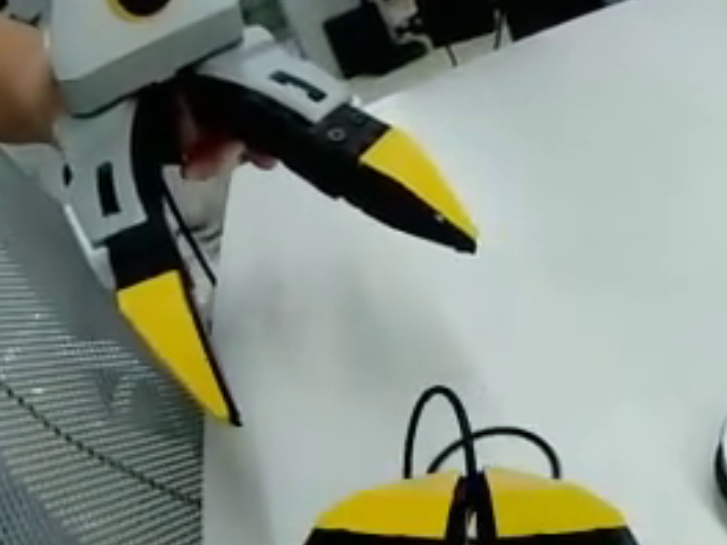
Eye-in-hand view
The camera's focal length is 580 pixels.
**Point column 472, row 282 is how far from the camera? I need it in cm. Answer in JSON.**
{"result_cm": 25.6}

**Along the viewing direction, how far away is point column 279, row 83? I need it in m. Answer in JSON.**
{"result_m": 0.209}

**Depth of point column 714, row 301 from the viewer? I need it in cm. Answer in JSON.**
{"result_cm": 18.0}

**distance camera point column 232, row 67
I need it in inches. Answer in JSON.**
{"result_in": 8.4}

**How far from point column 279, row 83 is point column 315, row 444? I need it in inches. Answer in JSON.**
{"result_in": 5.3}

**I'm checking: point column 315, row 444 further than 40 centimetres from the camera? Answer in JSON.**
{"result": false}

